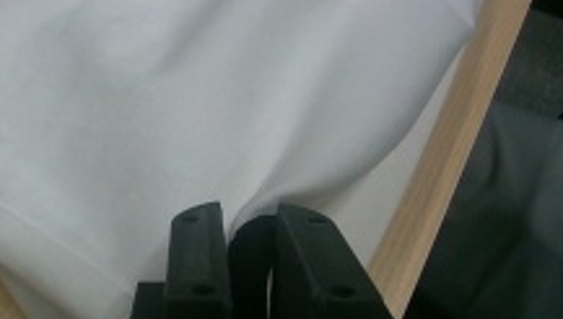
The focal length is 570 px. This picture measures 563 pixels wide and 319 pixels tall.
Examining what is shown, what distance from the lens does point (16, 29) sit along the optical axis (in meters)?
0.17

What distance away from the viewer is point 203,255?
0.276 feet

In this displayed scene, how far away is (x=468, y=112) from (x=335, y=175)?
9.2 centimetres

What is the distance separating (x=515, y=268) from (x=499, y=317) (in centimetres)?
3.5

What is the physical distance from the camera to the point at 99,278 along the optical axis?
0.11 metres

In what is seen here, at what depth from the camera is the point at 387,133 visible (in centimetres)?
16.6

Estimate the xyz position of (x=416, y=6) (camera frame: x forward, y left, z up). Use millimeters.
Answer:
(209, -45, 52)

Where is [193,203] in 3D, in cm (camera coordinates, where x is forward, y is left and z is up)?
(12.5, 2.0, -1.0)

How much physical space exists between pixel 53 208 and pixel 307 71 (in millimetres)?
89

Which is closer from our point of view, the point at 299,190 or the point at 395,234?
the point at 299,190

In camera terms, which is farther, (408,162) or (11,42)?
(408,162)

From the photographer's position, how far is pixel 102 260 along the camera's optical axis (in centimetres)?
11.1

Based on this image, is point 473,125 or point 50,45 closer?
point 50,45

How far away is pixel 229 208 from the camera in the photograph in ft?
0.41

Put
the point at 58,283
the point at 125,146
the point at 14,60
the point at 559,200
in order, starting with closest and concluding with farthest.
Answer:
the point at 58,283, the point at 125,146, the point at 14,60, the point at 559,200

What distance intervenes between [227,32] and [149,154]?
61 millimetres

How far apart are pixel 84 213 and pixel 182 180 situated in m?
0.02

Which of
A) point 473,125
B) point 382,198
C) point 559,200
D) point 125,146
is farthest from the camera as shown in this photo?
point 559,200

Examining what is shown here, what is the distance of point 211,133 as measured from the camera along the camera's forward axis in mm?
146

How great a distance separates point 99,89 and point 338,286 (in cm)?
10.1

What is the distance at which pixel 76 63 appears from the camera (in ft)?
0.52

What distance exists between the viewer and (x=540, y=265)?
365 millimetres

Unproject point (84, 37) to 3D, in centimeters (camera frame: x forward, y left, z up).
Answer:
(16.5, 5.9, 3.7)
